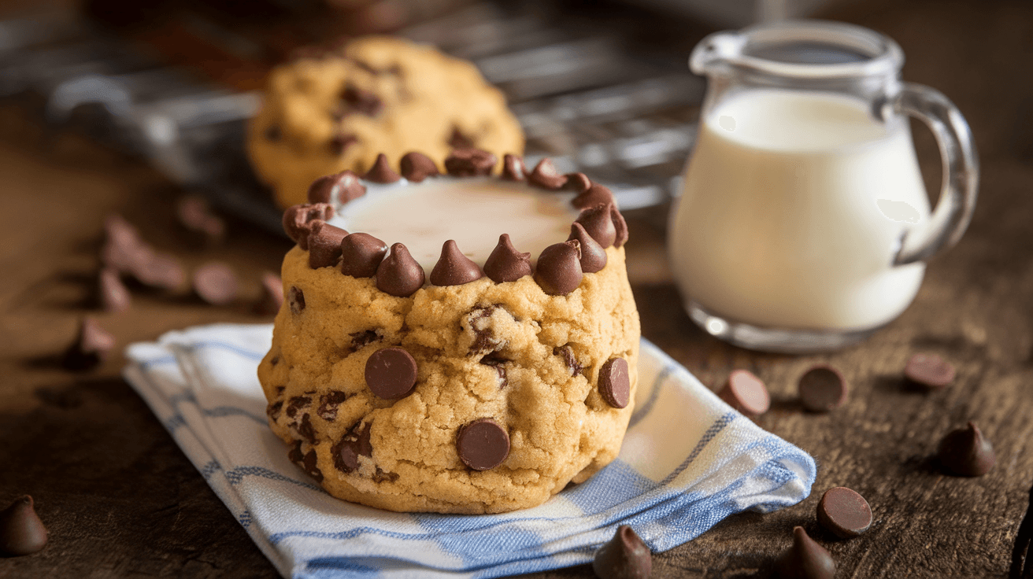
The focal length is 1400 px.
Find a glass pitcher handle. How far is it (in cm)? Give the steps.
Location: (953, 171)
Edges: (934, 89), (942, 248)
Size in the image = sqrt((942 - 934)**2 + (248 - 89)**2) = 159 px
Actual size ~ 3.8 cm
Depth = focal length * actual size / size in the image = 1400 * 3.8 / 159 = 33.5 cm
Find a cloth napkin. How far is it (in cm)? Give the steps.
Location: (367, 541)
Edges: (186, 453), (806, 495)
Size in the image = sqrt((806 - 186)**2 + (495 - 453)**2) = 621 px
Actual size ~ 12.8 cm
Depth = focal length * actual size / size in the image = 1400 * 12.8 / 621 = 28.9 cm
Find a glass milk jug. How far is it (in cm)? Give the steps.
Location: (811, 188)
Edges: (777, 349), (845, 23)
Size in the image = sqrt((845 - 777)**2 + (349 - 23)**2) = 333 px
Actual size ~ 8.1 cm
Depth = focal length * actual size / size in the image = 1400 * 8.1 / 333 = 34.1 cm
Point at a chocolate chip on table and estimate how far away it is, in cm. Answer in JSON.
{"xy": [805, 559], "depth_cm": 26.5}
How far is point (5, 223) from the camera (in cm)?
42.3
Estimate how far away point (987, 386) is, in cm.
34.2
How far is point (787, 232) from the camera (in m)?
0.337
